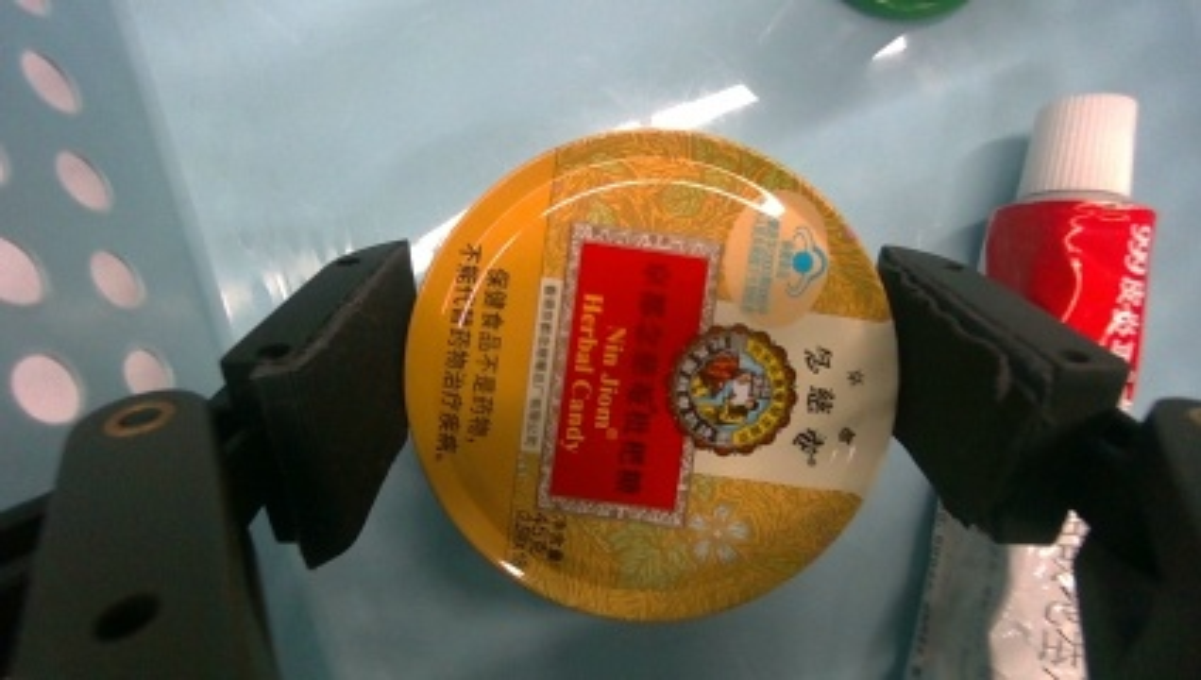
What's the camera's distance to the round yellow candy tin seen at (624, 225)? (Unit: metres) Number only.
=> 0.079
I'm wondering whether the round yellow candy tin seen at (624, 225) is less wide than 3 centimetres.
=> no
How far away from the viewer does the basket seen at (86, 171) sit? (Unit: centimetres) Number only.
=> 9.4
